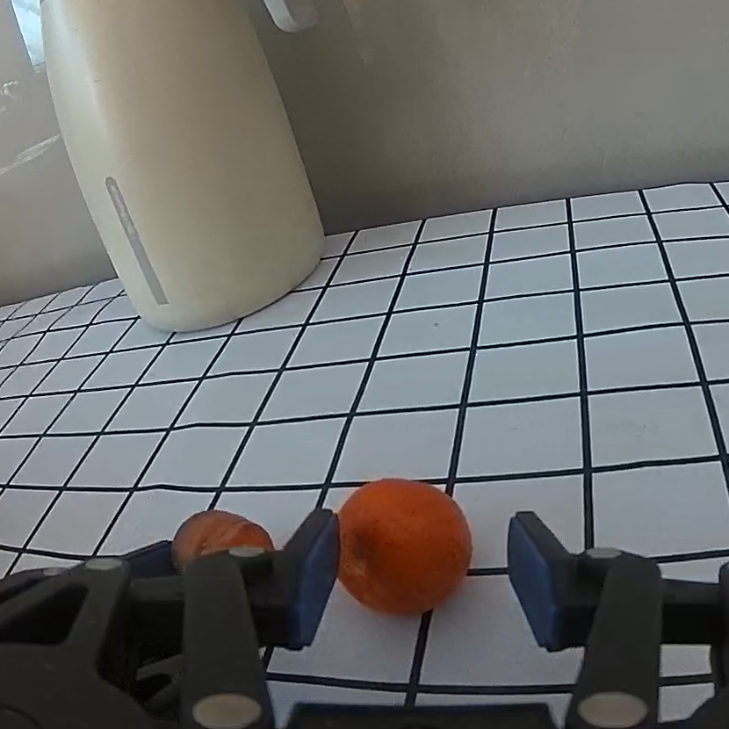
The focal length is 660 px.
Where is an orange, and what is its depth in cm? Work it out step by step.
Location: (406, 540)
Endpoints: (404, 480), (404, 614)
Apparent span = 614 − 480 = 134 px
Real span ≈ 3.7 cm
Distance = focal length × real span / apparent span = 660 × 3.7 / 134 = 18.2 cm
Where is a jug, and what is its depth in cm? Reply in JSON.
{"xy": [176, 132], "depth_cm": 30.8}
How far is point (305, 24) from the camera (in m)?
0.291
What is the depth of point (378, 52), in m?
0.392
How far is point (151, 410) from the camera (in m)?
0.312
